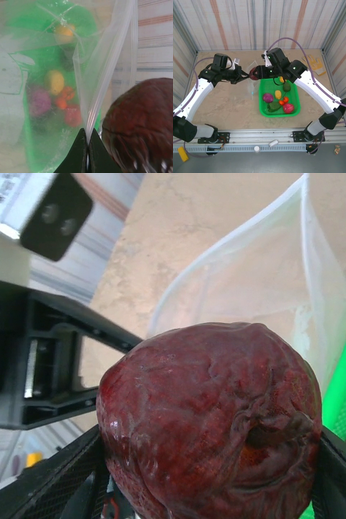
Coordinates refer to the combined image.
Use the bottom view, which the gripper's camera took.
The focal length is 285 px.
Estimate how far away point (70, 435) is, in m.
0.58
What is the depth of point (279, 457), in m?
0.08
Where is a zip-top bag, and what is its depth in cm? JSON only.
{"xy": [264, 281], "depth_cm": 43.6}
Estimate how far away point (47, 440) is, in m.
0.61
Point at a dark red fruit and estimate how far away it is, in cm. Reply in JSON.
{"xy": [210, 422], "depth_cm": 7.5}
